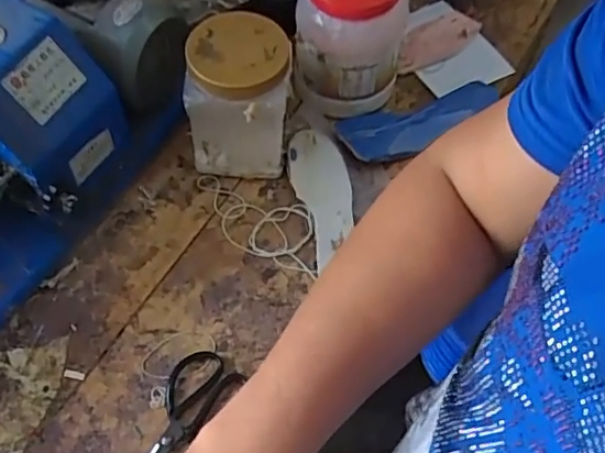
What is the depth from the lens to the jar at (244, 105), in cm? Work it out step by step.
Edges: (241, 10), (237, 177)
Actual span across the view ~ 21.0 cm
Apparent span = sqrt((241 - 237)**2 + (177 - 10)**2) = 167 px
Focal length ~ 620 px
Depth = focal length * actual span / apparent span = 620 * 21.0 / 167 = 78.0 cm
